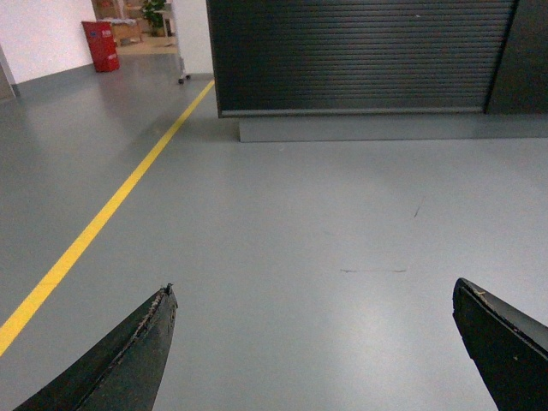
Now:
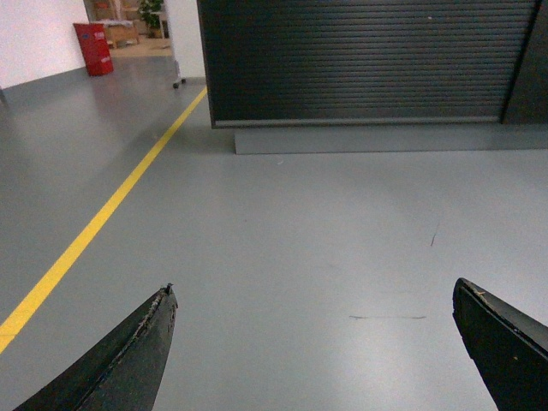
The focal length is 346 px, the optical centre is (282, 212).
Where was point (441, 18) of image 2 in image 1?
[429, 16]
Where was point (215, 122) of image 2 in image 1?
[221, 112]
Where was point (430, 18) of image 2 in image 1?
[418, 16]
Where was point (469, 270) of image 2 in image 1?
[449, 236]
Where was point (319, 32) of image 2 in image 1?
[318, 29]
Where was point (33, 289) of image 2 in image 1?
[67, 252]
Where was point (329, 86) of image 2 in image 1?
[327, 78]
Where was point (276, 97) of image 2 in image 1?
[278, 88]
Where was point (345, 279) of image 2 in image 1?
[340, 244]
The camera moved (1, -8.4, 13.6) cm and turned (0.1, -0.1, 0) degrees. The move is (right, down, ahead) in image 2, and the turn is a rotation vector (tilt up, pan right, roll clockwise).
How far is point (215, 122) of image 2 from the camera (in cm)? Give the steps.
In image 1: (221, 112)
Lens distortion: small
Without the rotation = (221, 112) rotated by (-0.1, 0.1, 0) degrees = (222, 113)
Parallax in y = 113 - 122 = -9 px, too small to triangulate
Depth by eye ≈ 160.2 cm
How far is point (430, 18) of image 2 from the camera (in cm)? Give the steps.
In image 1: (418, 16)
Lens distortion: small
Without the rotation = (418, 16) rotated by (-0.1, 0.1, 0) degrees = (419, 17)
Parallax in x = 419 - 430 = -11 px
Pixels from centre = 419 - 282 = 137 px
Depth = (focal length * move right - pixels from centre * move ahead) / parallax = (346 * 1 - 137 * 13.6) / (-11) = (346 - 1863.2) / (-11) = -1517.2 / (-11) = 137.9 cm
